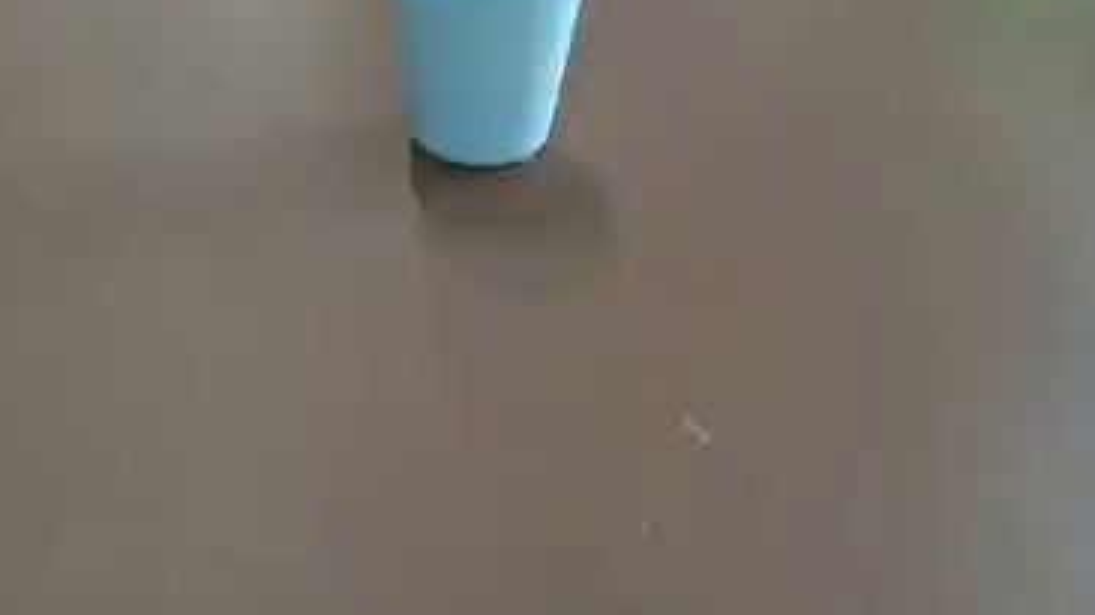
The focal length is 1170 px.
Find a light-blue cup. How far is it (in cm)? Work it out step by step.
Position in the image: (481, 28)
Edges: (400, 34), (571, 34)
Span in pixels = 571 - 400 = 171 px
Physical span ≈ 6.3 cm
Distance = focal length * physical span / span in pixels = 1170 * 6.3 / 171 = 43.1 cm
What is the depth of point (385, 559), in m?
0.324
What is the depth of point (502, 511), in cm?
34.0
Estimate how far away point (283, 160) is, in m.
0.458
